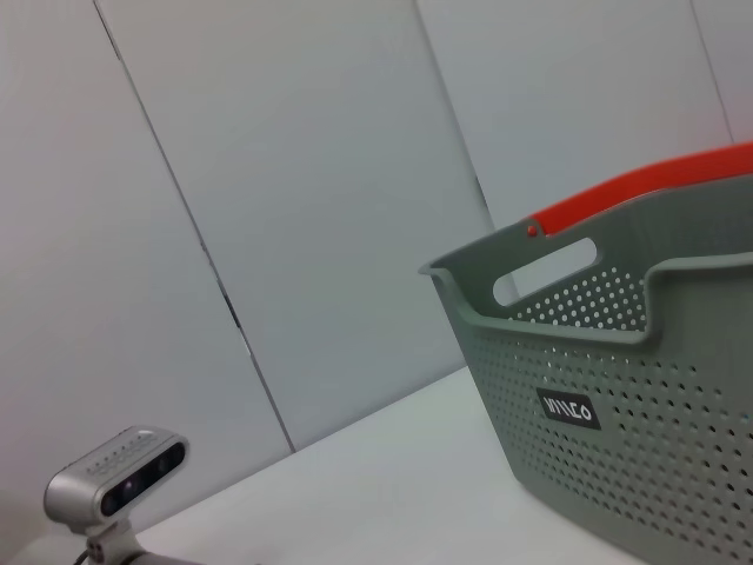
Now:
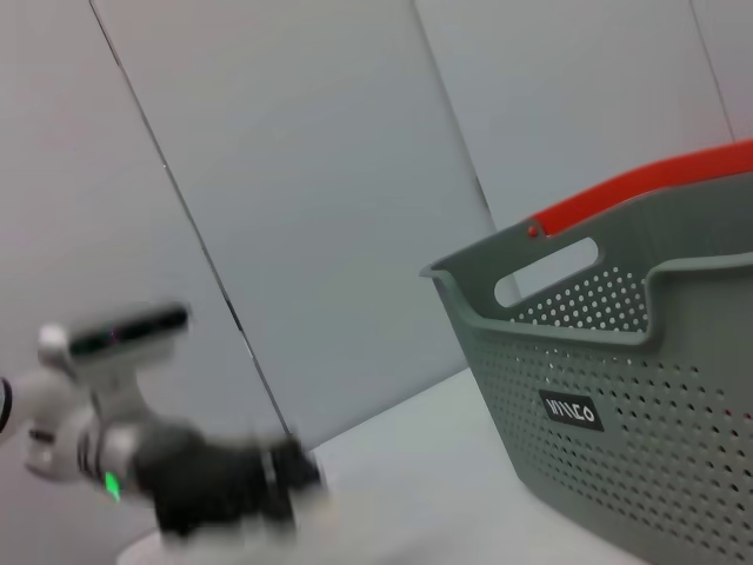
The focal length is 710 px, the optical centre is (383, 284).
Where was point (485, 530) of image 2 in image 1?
[481, 528]
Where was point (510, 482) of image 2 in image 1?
[506, 480]
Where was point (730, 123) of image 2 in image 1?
[728, 124]
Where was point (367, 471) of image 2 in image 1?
[364, 468]
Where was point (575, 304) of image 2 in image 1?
[573, 303]
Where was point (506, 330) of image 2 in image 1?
[505, 328]
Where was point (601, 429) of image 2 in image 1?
[598, 427]
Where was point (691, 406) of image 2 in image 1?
[688, 405]
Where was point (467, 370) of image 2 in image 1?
[465, 368]
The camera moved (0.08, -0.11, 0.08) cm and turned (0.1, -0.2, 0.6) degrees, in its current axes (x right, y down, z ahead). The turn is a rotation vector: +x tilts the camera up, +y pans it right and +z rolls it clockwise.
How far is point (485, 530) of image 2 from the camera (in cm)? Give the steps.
Same point in image 1: (481, 528)
Lens distortion: small
With the camera's turn undone = (481, 528) rotated by (-0.1, 0.2, -0.6) degrees = (486, 528)
Shift in y = 528 - 530 = -2 px, too small to triangulate
Depth by eye ≈ 54.6 cm
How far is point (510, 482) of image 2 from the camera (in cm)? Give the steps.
Same point in image 1: (506, 480)
Lens distortion: small
With the camera's turn undone = (506, 480) rotated by (-0.1, 0.2, -0.6) degrees = (511, 480)
Shift in y = 480 - 482 = -2 px, too small to triangulate
Depth by eye ≈ 60.3 cm
